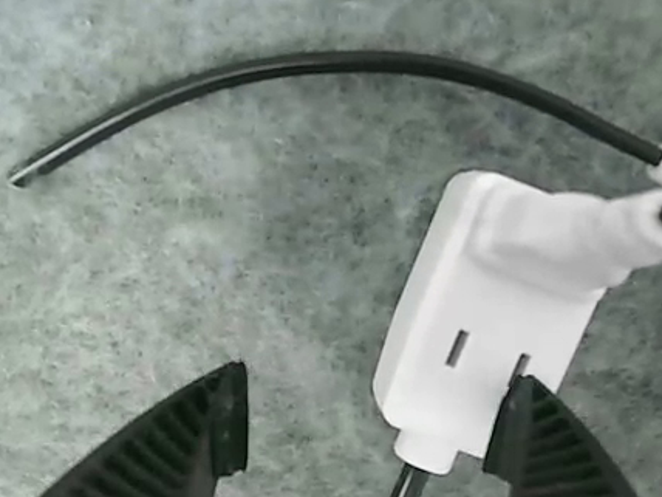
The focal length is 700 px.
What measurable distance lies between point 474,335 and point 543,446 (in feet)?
0.080

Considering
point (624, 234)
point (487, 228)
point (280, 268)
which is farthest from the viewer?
point (280, 268)

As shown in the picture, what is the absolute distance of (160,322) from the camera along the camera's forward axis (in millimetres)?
146

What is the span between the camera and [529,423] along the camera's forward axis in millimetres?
111

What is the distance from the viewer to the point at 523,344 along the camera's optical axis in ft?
0.409

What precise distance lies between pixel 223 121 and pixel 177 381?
5.6 centimetres

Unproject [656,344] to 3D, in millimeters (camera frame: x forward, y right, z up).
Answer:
(148, 68, -20)

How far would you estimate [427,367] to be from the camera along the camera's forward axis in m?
0.125

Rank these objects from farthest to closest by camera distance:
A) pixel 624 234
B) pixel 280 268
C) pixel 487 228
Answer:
pixel 280 268 → pixel 487 228 → pixel 624 234

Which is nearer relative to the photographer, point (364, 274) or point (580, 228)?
point (580, 228)

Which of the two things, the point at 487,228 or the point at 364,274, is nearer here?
the point at 487,228

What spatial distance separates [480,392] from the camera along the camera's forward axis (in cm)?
12.6

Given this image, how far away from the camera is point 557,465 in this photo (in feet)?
0.333

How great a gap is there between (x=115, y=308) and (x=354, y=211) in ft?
0.178

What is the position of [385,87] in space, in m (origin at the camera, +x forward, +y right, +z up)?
(0.136, 0.011, 0.031)

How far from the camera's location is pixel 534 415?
114mm

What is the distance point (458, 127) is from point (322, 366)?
0.185ft

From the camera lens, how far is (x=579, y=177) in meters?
0.141

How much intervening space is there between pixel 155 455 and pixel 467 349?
57 mm

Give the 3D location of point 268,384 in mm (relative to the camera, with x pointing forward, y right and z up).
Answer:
(149, -13, -29)

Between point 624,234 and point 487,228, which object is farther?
point 487,228

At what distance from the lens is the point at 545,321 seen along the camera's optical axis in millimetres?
124

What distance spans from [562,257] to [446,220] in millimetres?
29
